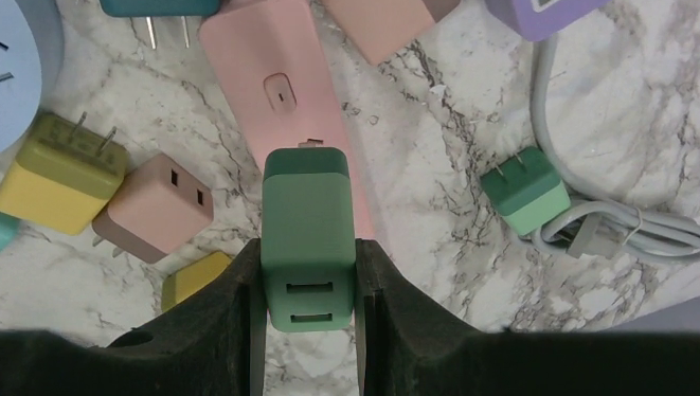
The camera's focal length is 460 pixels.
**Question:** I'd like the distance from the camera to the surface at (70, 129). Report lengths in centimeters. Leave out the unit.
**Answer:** 20.1

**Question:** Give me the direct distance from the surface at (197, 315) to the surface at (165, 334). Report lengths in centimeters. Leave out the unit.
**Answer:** 1.1

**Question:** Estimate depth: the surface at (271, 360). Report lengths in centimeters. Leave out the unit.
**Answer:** 38.7

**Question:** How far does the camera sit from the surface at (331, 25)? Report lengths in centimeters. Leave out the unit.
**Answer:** 20.4

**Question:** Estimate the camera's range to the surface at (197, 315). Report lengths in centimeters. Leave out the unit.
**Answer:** 8.3

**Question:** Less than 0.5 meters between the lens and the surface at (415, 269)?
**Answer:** Yes

